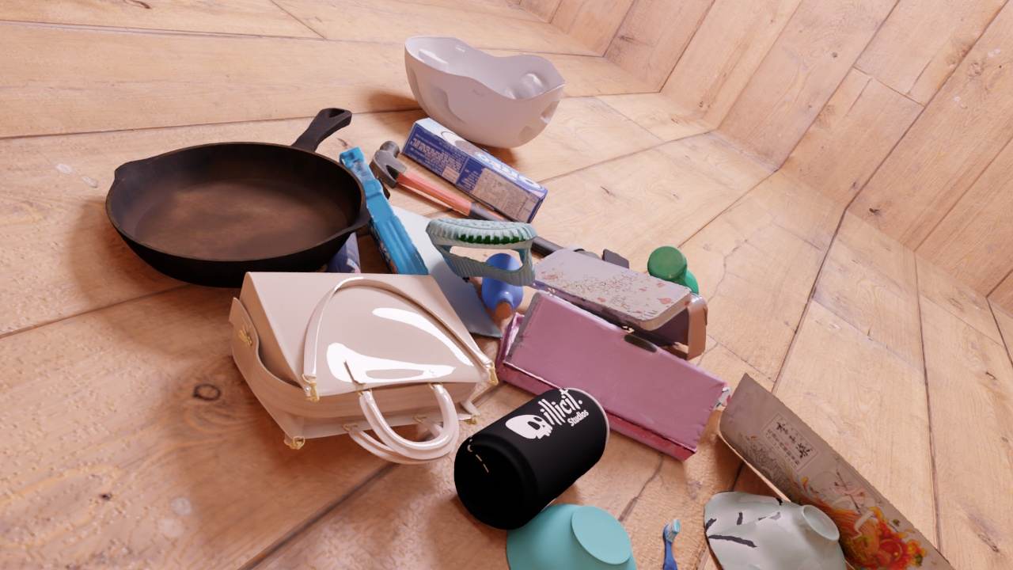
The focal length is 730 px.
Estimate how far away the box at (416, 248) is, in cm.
83.2
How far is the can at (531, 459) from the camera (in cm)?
62.0
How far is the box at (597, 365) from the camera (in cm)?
76.9
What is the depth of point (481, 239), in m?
0.752
